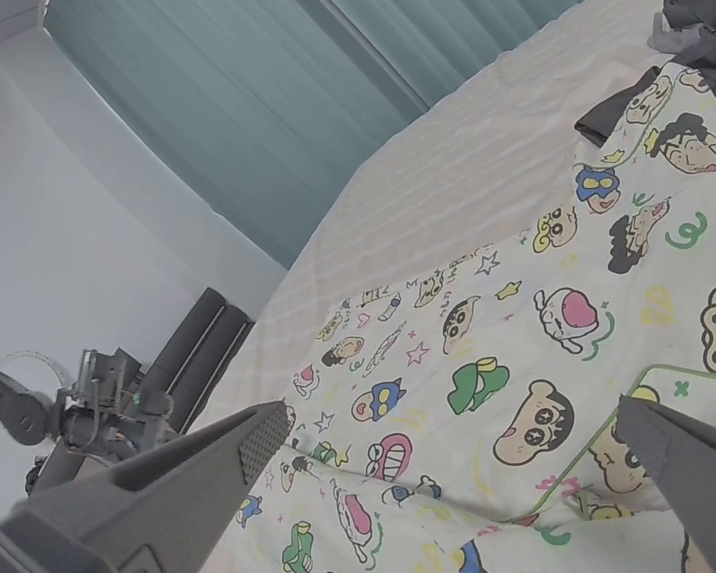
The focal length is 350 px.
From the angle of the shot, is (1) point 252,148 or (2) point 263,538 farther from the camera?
(1) point 252,148

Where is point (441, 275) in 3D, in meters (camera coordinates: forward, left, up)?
(0.361, -0.087, 0.010)

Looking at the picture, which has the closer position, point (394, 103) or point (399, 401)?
point (399, 401)

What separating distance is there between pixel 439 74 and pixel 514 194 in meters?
1.22

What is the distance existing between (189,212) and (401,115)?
1601 millimetres

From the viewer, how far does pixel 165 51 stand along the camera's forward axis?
161.5 centimetres

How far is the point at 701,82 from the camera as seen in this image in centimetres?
14.0

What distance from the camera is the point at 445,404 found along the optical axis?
0.24 meters

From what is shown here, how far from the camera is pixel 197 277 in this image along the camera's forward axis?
2.30 metres

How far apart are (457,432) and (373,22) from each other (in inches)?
60.42

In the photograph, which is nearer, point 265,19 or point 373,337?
point 373,337

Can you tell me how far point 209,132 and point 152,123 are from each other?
482mm

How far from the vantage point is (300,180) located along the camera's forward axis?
6.571 feet

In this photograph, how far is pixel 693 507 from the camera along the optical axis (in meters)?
0.05

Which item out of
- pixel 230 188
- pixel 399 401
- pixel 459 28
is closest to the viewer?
pixel 399 401

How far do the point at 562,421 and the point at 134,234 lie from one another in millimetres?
2491

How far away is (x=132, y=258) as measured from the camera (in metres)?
2.09

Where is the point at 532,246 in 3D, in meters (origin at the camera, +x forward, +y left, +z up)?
(0.263, -0.141, 0.030)

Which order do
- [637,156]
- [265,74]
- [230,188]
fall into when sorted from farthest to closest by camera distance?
[230,188]
[265,74]
[637,156]

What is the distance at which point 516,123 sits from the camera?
0.47 meters

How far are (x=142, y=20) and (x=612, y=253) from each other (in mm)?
2340

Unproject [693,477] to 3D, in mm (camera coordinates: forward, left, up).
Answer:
(46, -63, -42)

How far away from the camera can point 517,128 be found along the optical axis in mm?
452
